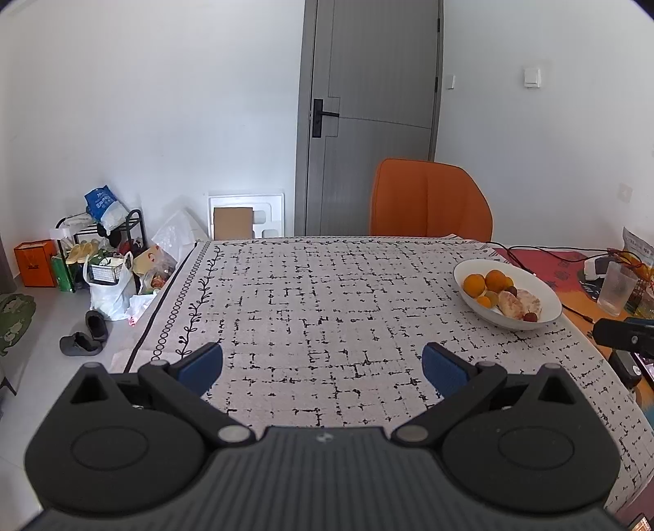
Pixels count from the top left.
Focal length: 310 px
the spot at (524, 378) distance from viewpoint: 0.08 meters
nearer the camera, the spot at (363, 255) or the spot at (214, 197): the spot at (363, 255)
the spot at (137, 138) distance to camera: 1.48 meters
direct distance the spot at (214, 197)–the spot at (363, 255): 1.42 meters
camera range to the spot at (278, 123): 1.61 meters
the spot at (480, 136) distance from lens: 1.33 meters
